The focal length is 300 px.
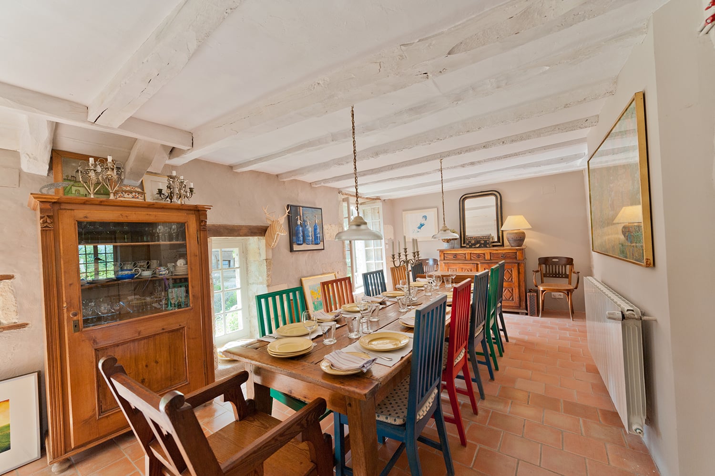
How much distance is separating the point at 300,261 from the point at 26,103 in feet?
9.97

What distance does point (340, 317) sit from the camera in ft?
7.96

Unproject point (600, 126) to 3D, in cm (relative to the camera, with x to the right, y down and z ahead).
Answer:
(205, -94, 252)

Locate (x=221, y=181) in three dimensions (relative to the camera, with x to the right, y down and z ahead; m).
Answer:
(-1.55, -0.64, 3.40)

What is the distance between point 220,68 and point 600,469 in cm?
305

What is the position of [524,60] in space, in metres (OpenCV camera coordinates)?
(0.95, -1.02, 1.71)

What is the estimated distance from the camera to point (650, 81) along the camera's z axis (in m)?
1.47

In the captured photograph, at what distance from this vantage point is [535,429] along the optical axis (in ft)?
6.66

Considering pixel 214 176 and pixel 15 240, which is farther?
pixel 214 176

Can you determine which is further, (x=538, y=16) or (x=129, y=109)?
(x=129, y=109)

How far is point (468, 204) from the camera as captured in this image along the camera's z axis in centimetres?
559

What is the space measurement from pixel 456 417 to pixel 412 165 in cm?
276

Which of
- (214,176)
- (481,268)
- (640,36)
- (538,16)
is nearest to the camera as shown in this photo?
(538,16)

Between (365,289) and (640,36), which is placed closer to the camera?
(640,36)

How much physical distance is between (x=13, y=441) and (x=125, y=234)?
1486 millimetres

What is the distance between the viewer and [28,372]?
2146 mm

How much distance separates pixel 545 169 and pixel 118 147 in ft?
17.1

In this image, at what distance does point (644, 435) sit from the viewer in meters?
1.82

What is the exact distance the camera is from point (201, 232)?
2.56m

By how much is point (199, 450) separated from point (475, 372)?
2083 mm

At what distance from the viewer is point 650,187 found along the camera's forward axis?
1.53 m

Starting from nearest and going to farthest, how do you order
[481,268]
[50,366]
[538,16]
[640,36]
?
[538,16] → [640,36] → [50,366] → [481,268]

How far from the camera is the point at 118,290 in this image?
2.27 metres
